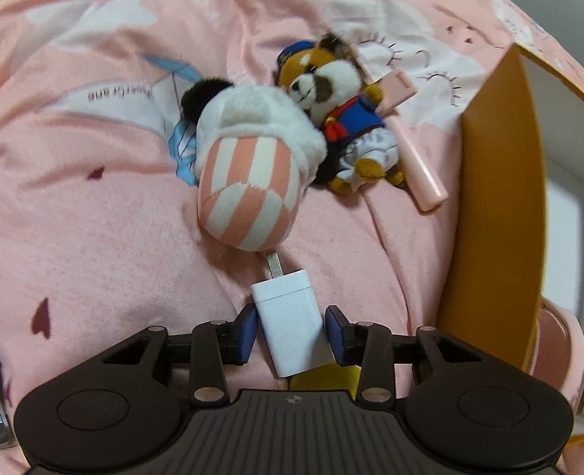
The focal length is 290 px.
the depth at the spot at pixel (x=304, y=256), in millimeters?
Approximately 184 mm

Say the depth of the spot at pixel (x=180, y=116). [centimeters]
Approximately 17.2 cm

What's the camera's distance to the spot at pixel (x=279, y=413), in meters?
Approximately 0.053 m

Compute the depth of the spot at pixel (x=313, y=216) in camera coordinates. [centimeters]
Approximately 19.4 cm

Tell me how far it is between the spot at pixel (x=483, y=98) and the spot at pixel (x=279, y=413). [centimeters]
Approximately 28.7 cm

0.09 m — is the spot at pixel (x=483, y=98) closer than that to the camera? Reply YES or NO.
NO

